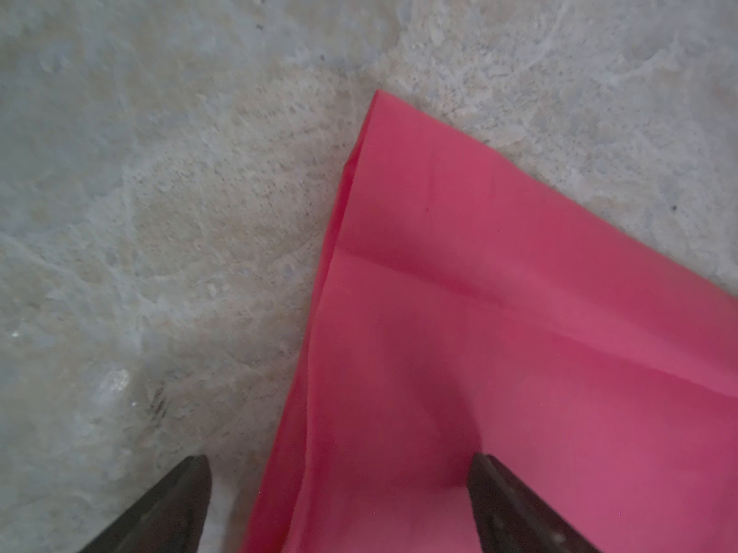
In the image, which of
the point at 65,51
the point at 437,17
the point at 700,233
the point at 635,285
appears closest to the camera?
the point at 65,51

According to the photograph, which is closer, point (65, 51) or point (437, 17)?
point (65, 51)

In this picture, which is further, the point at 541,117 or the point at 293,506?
the point at 541,117

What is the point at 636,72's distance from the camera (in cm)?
13.6

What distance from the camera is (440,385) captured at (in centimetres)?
10.5

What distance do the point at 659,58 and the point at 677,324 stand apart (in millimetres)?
101

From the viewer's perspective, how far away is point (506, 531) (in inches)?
2.92

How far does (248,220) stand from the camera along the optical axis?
89 millimetres

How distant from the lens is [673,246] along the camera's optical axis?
0.151m

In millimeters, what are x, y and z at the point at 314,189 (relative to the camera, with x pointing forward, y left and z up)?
(95, 17, 25)

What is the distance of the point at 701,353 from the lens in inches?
5.23

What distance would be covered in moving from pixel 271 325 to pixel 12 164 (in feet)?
0.244

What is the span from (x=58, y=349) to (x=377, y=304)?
90mm

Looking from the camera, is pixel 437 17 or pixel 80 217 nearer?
pixel 80 217

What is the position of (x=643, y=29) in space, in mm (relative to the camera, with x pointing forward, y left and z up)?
(135, -108, 92)

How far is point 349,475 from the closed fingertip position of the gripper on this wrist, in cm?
0.6

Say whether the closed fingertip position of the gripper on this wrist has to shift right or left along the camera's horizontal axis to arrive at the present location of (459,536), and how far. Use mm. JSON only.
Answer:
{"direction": "right", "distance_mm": 38}

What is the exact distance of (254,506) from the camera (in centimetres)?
9.2

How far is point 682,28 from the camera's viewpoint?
0.142 metres

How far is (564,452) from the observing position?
116mm

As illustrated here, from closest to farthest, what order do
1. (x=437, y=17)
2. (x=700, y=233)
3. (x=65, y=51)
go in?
(x=65, y=51)
(x=437, y=17)
(x=700, y=233)

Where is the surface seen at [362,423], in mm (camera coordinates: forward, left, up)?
(98, 3, -44)

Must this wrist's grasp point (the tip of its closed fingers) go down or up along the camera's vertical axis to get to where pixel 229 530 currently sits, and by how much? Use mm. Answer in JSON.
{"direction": "down", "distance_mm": 22}

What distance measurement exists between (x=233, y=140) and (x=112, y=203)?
0.117 feet

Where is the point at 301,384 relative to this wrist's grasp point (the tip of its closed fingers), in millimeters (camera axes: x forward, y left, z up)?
(2, 14, 21)

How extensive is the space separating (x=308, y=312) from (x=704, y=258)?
7.33 inches

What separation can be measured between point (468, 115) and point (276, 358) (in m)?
0.100
